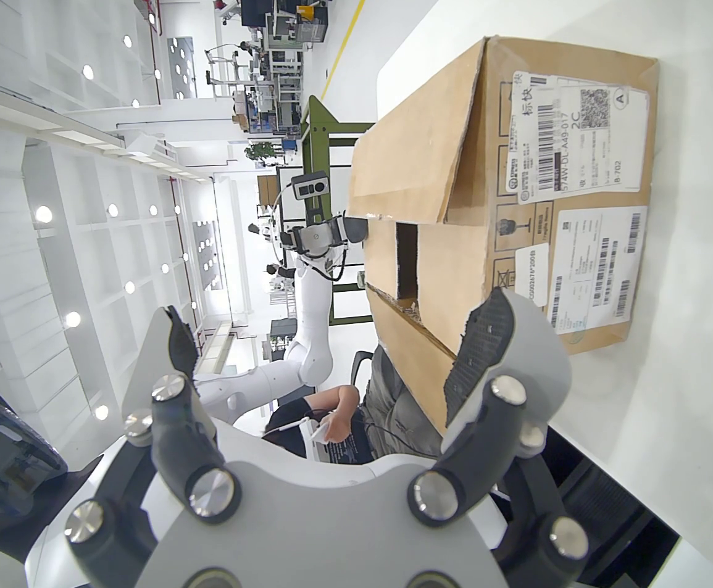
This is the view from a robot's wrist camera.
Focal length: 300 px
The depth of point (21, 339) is 341 centimeters.
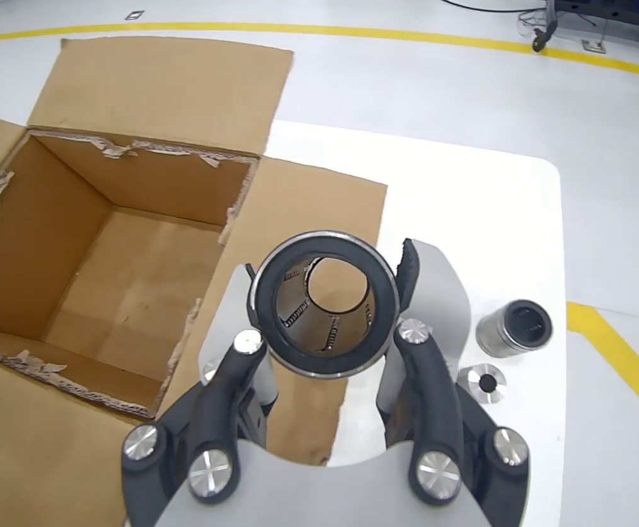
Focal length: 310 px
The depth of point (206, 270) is 41 centimeters.
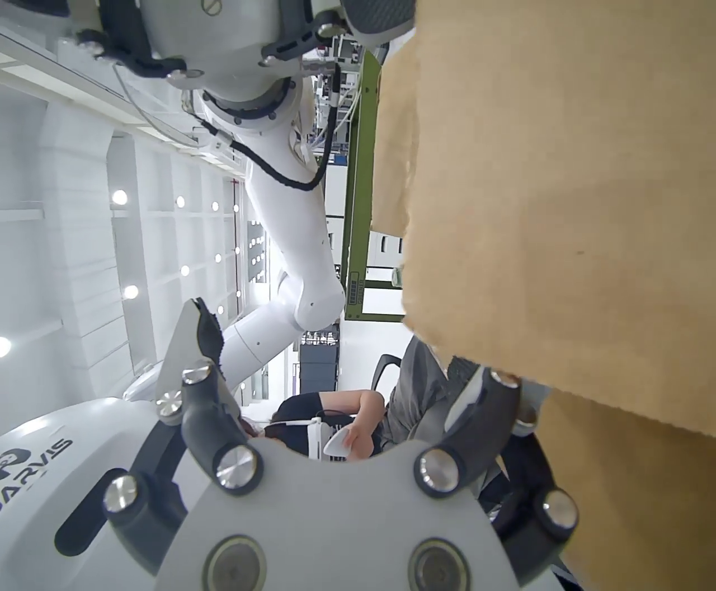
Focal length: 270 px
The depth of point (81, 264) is 388 centimeters.
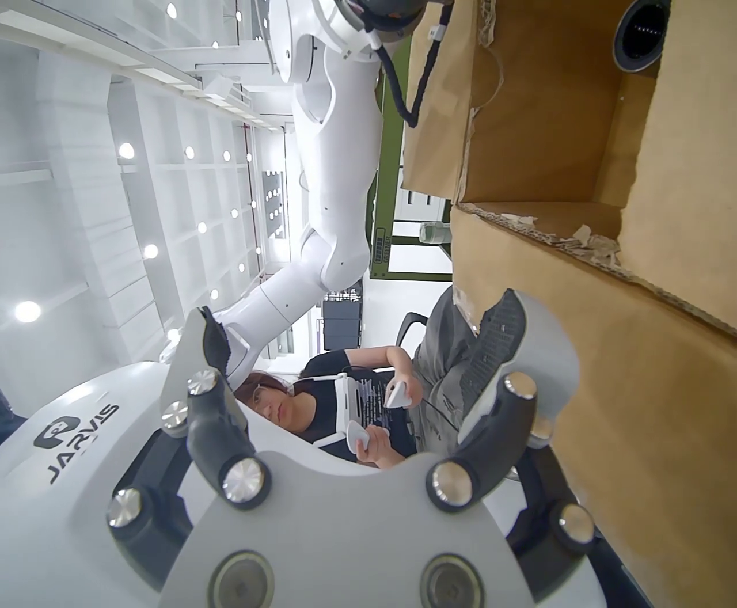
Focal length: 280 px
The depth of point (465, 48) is 24 centimeters.
